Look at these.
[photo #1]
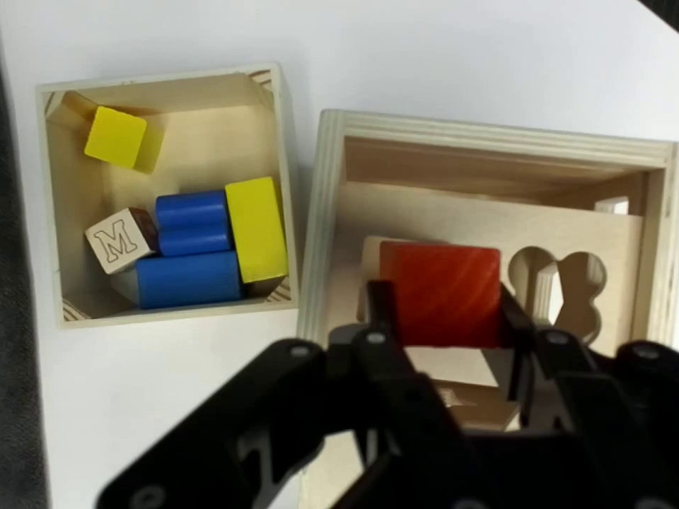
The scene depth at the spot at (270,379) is 10.8cm.
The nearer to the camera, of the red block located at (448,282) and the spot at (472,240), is the red block located at (448,282).
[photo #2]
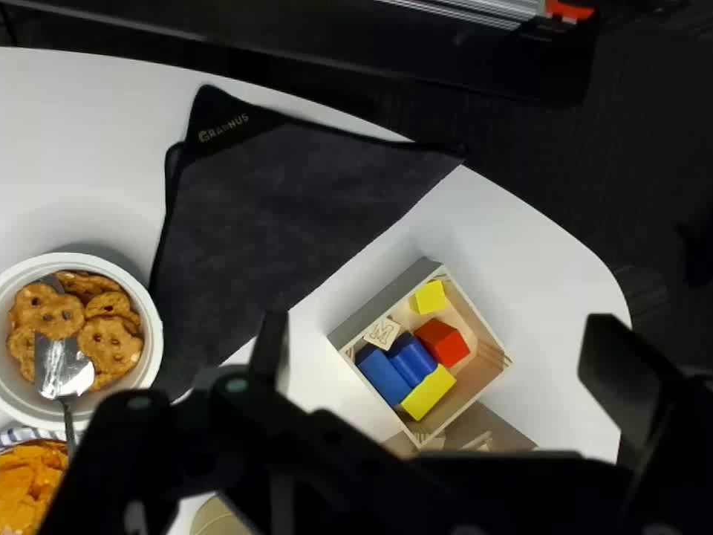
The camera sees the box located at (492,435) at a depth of 52.7cm.
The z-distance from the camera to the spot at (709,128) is 159.2cm.
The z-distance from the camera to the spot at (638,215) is 156.4cm.
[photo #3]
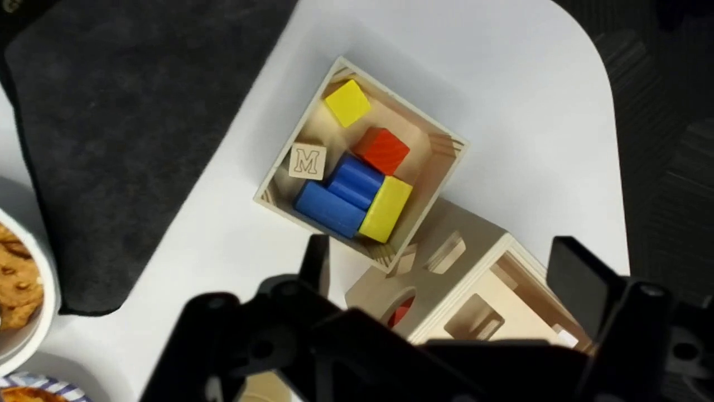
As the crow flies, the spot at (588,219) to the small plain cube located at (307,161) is 31.7cm.
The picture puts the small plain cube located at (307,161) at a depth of 35.5cm.
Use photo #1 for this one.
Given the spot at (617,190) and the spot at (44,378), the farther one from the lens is the spot at (44,378).
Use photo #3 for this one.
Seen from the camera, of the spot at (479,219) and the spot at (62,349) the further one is the spot at (62,349).
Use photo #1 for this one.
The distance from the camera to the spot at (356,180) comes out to 26.9cm.
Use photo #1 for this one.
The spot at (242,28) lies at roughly 33.6cm from the camera.
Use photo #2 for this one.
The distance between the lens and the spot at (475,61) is 62.0cm.
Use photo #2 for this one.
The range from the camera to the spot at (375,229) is 55.9cm.
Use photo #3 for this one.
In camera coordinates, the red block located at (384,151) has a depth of 33.6cm.
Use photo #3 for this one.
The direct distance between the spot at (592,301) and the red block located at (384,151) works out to 22.5cm.
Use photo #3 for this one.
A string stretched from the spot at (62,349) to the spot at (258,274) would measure 19.1cm.
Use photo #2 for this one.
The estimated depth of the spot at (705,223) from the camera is 161.7cm.
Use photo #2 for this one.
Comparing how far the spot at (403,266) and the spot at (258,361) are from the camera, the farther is the spot at (403,266).
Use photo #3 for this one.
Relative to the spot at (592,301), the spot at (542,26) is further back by 26.8cm.
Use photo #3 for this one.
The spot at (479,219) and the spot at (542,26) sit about 21.7cm from each other.
